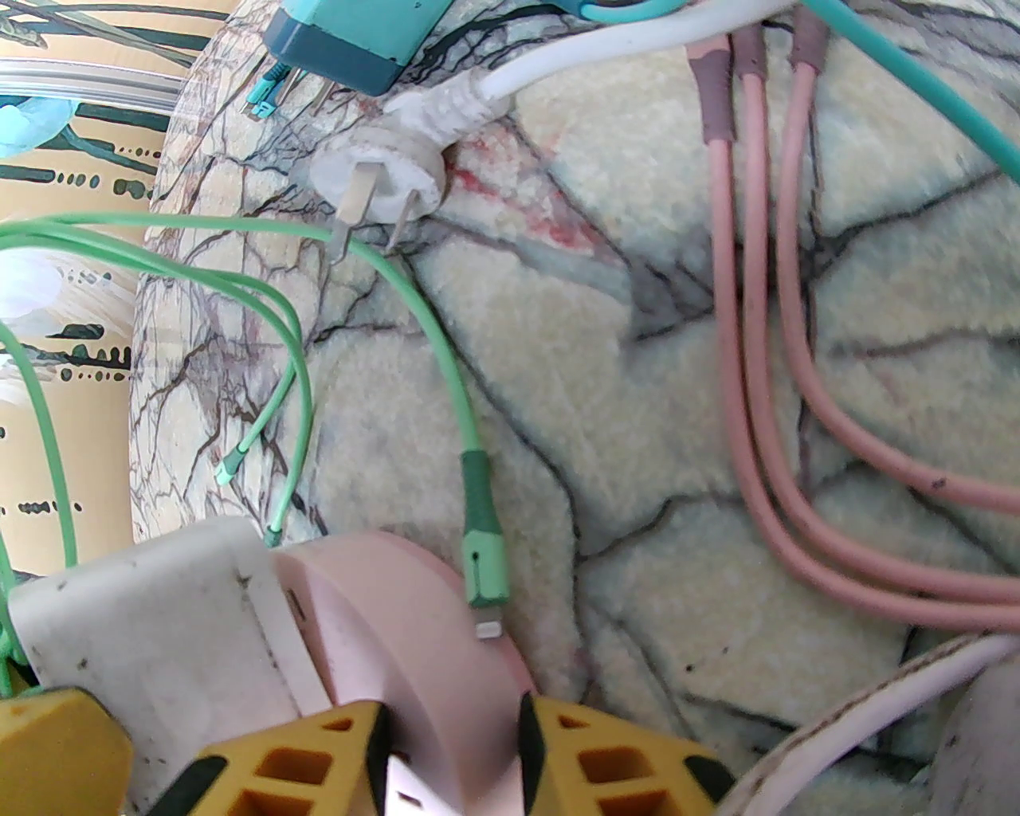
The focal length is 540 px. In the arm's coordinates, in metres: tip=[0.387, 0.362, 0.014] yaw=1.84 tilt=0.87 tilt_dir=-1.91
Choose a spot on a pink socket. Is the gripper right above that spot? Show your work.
Pink socket: at (413, 606)
Going straight down, the gripper lands at: (473, 679)
Error right in the picture ≈ -0.013 m
Error up in the picture ≈ 0.012 m
Picture right, in the arm's axes = (cos(yaw), sin(yaw)) = (cos(1.84), sin(1.84)) = (-0.266, 0.964)
Picture up, in the arm's axes = (-sin(yaw), cos(yaw)) = (-0.964, -0.266)
Move = error right · picture right + error up · picture up = -0.013 · (-0.266, 0.964) + 0.012 · (-0.964, -0.266) = (-0.008, -0.016) m
Goal = tip + move = (0.387, 0.362) + (-0.008, -0.016) = (0.379, 0.346) m
Length of the move = √((-0.008)² + (-0.016)²) = 0.018 m
Lined up (within 0.02 m)? 0.018 < 0.02, so yes
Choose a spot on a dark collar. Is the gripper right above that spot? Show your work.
Dark collar: at (478, 493)
Going straight down, the gripper lands at: (473, 679)
Error right in the picture ≈ -0.011 m
Error up in the picture ≈ 0.032 m
Picture right, in the arm's axes = (cos(yaw), sin(yaw)) = (cos(1.84), sin(1.84)) = (-0.266, 0.964)
Picture up, in the arm's axes = (-sin(yaw), cos(yaw)) = (-0.964, -0.266)
Move = error right · picture right + error up · picture up = -0.011 · (-0.266, 0.964) + 0.032 · (-0.964, -0.266) = (-0.028, -0.019) m
Goal = tip + move = (0.387, 0.362) + (-0.028, -0.019) = (0.359, 0.343) m
Length of the move = √((-0.028)² + (-0.019)²) = 0.034 m
Lined up (within 0.02 m)? 0.034 ≥ 0.02, so no
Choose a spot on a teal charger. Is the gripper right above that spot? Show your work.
Teal charger: at (351, 31)
Going straight down, the gripper lands at: (473, 679)
Error right in the picture ≈ -0.042 m
Error up in the picture ≈ 0.154 m
Picture right, in the arm's axes = (cos(yaw), sin(yaw)) = (cos(1.84), sin(1.84)) = (-0.266, 0.964)
Picture up, in the arm's axes = (-sin(yaw), cos(yaw)) = (-0.964, -0.266)
Move = error right · picture right + error up · picture up = -0.042 · (-0.266, 0.964) + 0.154 · (-0.964, -0.266) = (-0.137, -0.081) m
Goal = tip + move = (0.387, 0.362) + (-0.137, -0.081) = (0.250, 0.281) m
Length of the move = √((-0.137)² + (-0.081)²) = 0.159 m
Lined up (within 0.02 m)? 0.159 ≥ 0.02, so no
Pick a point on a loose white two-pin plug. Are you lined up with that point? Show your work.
Loose white two-pin plug: at (378, 179)
Going straight down, the gripper lands at: (473, 679)
Error right in the picture ≈ -0.028 m
Error up in the picture ≈ 0.100 m
Picture right, in the arm's axes = (cos(yaw), sin(yaw)) = (cos(1.84), sin(1.84)) = (-0.266, 0.964)
Picture up, in the arm's axes = (-sin(yaw), cos(yaw)) = (-0.964, -0.266)
Move = error right · picture right + error up · picture up = -0.028 · (-0.266, 0.964) + 0.100 · (-0.964, -0.266) = (-0.089, -0.054) m
Goal = tip + move = (0.387, 0.362) + (-0.089, -0.054) = (0.298, 0.308) m
Length of the move = √((-0.089)² + (-0.054)²) = 0.104 m
Lined up (within 0.02 m)? 0.104 ≥ 0.02, so no
